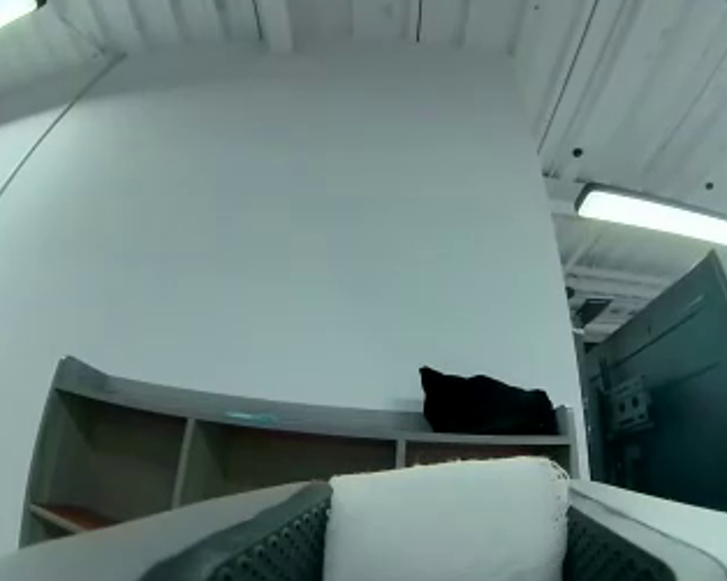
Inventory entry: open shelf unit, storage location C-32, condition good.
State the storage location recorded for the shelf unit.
C-32
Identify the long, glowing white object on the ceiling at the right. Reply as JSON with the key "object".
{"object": "ceiling light"}
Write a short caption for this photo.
Low view of shelving against a white wall
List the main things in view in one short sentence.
There is a wooden shelf unit with a black cloth-like item on top, a white wall, ceiling lights, a dark panel on the right, and a white object between dark gripper fingers.
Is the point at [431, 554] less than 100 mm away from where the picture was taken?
Yes
